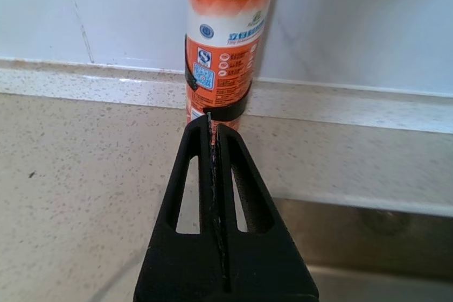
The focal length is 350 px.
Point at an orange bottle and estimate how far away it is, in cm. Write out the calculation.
Position in the image: (225, 43)
Edge pixels: (185, 36), (261, 38)
Size in the image = sqrt((261 - 185)^2 + (38 - 36)^2) = 76 px
Actual size: about 5.1 cm
Depth = focal length * actual size / size in the image = 350 * 5.1 / 76 = 23.5 cm
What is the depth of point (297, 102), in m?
0.366
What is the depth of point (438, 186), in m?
0.336
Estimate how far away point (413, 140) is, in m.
0.362
